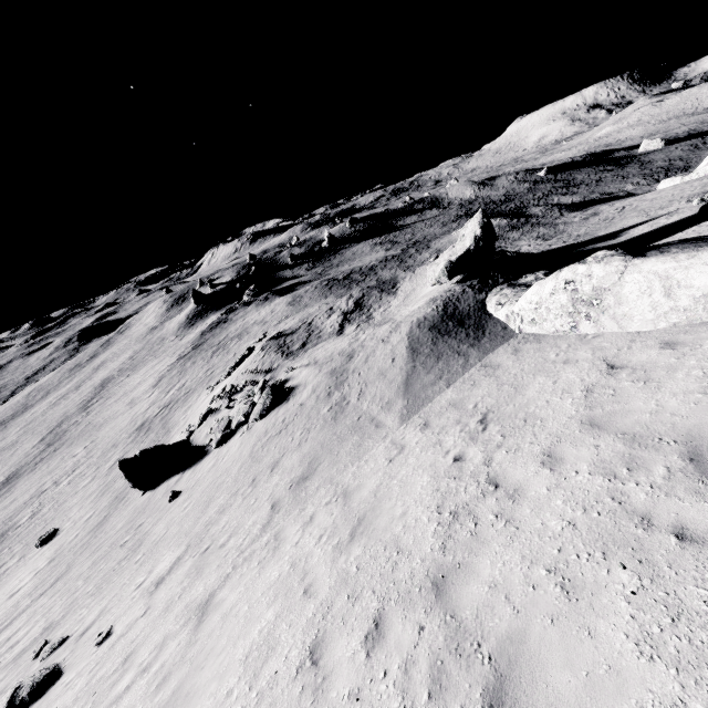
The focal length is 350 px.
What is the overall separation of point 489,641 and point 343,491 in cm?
574

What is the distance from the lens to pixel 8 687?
10.5 meters

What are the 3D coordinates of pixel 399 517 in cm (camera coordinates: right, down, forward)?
(95, 339, 735)

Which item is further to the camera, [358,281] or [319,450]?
[358,281]

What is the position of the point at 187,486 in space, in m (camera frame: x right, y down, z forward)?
(-7.80, 6.19, 16.58)

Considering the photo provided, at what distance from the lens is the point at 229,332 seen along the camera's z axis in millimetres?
53125

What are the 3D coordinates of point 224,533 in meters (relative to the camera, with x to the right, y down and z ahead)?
(-4.07, 5.63, 11.09)

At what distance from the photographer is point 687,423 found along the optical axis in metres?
5.52

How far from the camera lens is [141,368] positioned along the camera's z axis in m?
58.1

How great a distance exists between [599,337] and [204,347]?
50.3 metres

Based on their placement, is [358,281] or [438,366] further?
[358,281]

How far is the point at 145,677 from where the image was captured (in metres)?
7.33

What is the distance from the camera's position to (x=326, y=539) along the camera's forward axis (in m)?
8.05

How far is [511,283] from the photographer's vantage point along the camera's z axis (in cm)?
1619

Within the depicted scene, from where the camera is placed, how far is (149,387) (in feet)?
151

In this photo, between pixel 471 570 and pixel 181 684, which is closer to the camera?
pixel 471 570

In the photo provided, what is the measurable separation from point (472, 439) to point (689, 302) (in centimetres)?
586

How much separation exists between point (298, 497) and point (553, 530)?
7.42m

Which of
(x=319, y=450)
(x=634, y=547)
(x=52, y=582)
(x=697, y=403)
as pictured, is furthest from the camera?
(x=52, y=582)

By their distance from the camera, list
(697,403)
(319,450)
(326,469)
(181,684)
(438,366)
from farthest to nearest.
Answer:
(438,366), (319,450), (326,469), (181,684), (697,403)

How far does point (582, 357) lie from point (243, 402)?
16021mm

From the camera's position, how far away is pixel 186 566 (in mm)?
10562

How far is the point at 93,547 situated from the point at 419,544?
63.1ft
